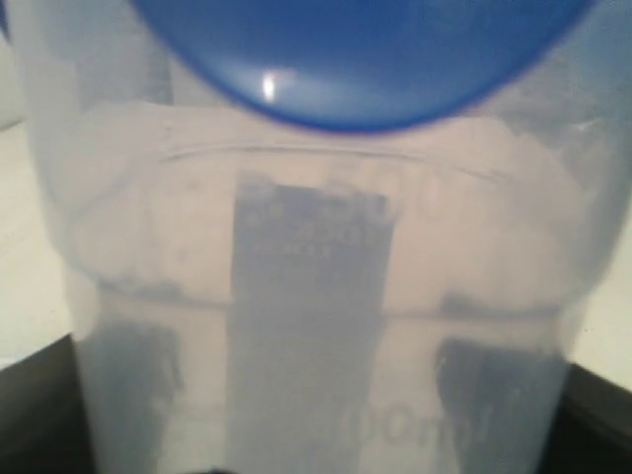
foreground pick, point (45, 242) vs point (22, 120): Point (45, 242).
viewer distance to point (603, 305): 29.9 centimeters.
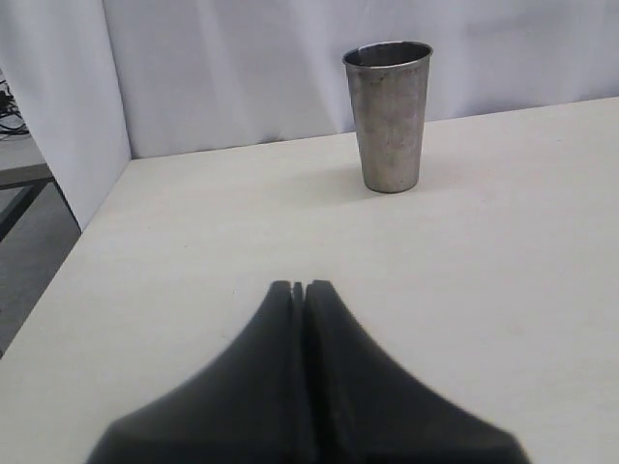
foreground pick, point (253, 173) vs the cup located at (389, 117): The cup located at (389, 117).
viewer distance to point (375, 39): 63.8 centimeters.
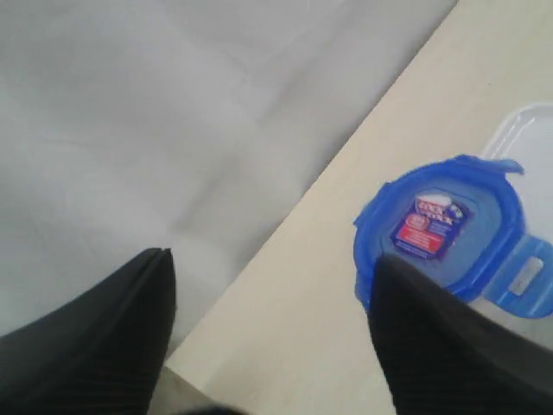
foreground pick, point (424, 228) vs point (229, 77): Point (424, 228).
viewer distance to the blue lid located at (443, 226): 21.9 centimeters.
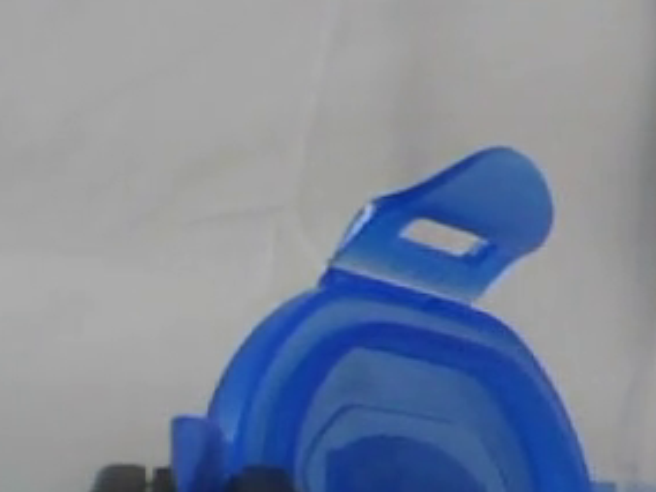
viewer distance to point (17, 356): 52.4 centimeters.
